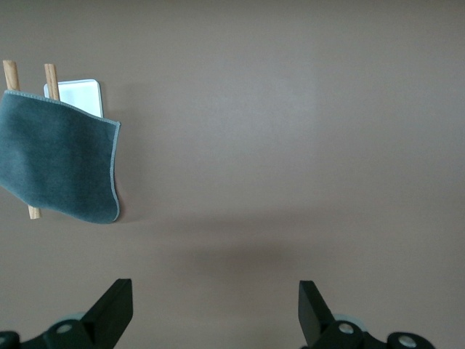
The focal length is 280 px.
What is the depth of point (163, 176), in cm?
55.4
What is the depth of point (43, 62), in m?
0.543
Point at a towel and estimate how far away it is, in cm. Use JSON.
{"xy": [59, 148], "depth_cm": 45.3}
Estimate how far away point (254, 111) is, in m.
0.535
